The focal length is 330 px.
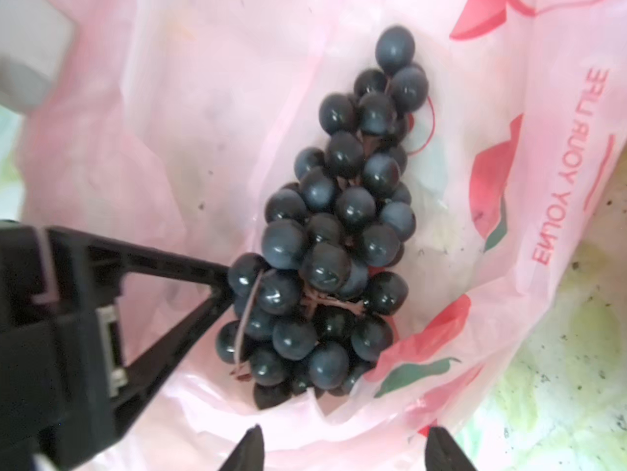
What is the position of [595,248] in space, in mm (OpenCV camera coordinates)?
(141, 6, 151)

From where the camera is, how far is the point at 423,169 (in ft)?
0.575

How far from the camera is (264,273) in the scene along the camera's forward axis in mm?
137

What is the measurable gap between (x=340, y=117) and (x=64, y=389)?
0.135m

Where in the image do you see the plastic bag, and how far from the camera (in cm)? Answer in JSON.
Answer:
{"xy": [189, 75], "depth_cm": 21.7}

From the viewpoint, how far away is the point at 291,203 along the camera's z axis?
5.69 inches

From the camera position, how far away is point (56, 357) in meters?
0.093

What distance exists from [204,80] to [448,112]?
0.145m

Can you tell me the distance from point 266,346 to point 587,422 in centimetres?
15.9

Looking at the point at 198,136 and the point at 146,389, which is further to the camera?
the point at 198,136

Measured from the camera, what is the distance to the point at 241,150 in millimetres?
202

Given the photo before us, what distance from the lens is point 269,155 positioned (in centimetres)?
19.8

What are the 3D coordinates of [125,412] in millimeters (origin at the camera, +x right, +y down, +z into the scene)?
(-62, 56, 114)

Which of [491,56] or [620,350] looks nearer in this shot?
[620,350]

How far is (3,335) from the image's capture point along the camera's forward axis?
84 mm

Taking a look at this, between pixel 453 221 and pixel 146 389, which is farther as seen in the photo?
pixel 453 221

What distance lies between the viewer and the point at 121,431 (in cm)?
11.0

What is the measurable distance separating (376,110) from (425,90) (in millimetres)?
27
